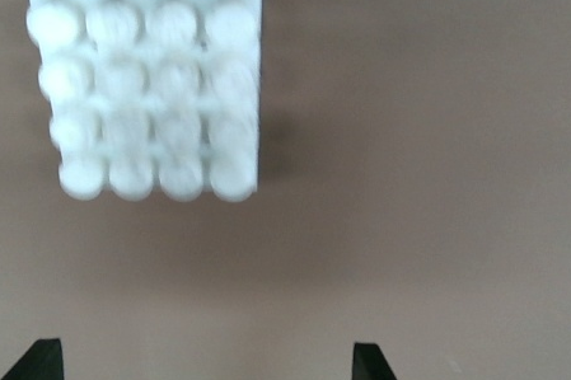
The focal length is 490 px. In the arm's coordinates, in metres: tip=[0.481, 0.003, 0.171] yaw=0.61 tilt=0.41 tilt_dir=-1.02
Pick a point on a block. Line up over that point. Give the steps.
Block: pixel (149, 73)
Spot straight below the gripper: (229, 145)
Error right in the image ≈ -0.046 m
Error up in the image ≈ 0.043 m
Image right, in the arm's axes = (cos(yaw), sin(yaw)) = (cos(0.61), sin(0.61)) = (0.820, 0.573)
Image up, in the arm's axes = (-sin(yaw), cos(yaw)) = (-0.573, 0.820)
Move = error right * image right + error up * image up = -0.046 * (0.820, 0.573) + 0.043 * (-0.573, 0.820) = (-0.062, 0.009) m
Target = tip + move = (0.481, 0.003) + (-0.062, 0.009) = (0.419, 0.012) m
Distance to move = sqrt((-0.062)^2 + 0.009^2) = 0.063 m
Lined up already (within 0.02 m)? 0.063 >= 0.02, so no
